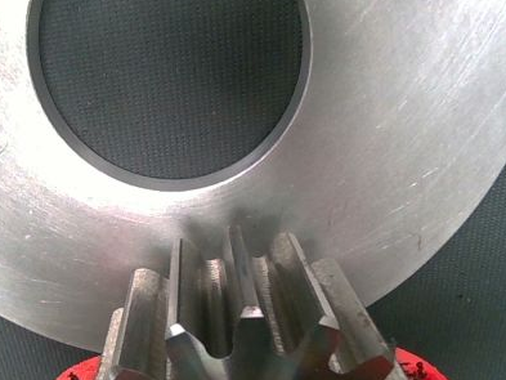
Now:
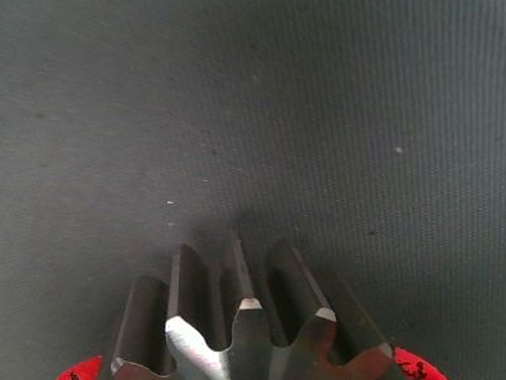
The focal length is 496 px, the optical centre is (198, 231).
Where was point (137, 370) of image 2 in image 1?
on the gripper
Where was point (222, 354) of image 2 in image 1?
moved
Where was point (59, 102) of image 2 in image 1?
[495, 283]
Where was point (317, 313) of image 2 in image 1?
on the gripper
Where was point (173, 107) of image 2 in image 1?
out of view
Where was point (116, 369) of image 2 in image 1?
on the gripper
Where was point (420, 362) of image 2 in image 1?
on the gripper
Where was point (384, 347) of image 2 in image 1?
on the gripper
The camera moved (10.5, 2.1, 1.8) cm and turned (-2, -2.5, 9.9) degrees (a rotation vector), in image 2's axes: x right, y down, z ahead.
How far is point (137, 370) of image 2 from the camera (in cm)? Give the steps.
Match in image 1: it moves with the camera, so can't triangulate
Depth by eye ≈ 6.8 cm
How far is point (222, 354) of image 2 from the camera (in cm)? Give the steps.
Match in image 1: it moved, so can't triangulate
Depth by eye ≈ 6.8 cm
